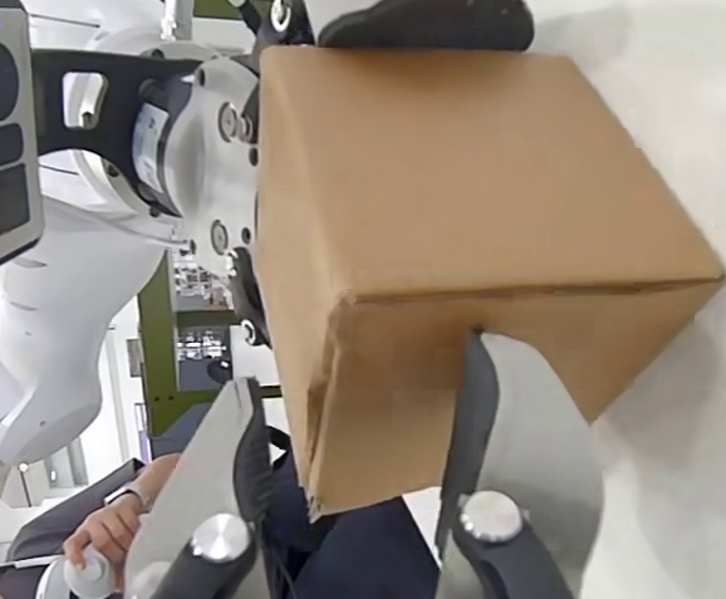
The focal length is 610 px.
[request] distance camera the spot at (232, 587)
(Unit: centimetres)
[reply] roughly 7.6 centimetres
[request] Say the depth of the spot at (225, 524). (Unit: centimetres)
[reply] roughly 8.3 centimetres
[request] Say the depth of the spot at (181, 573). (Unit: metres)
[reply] roughly 0.076 metres
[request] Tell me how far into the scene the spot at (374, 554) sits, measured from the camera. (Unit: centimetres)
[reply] roughly 66.4 centimetres
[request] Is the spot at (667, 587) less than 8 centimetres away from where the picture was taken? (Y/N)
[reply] N
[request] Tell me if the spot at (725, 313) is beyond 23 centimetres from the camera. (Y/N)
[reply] N
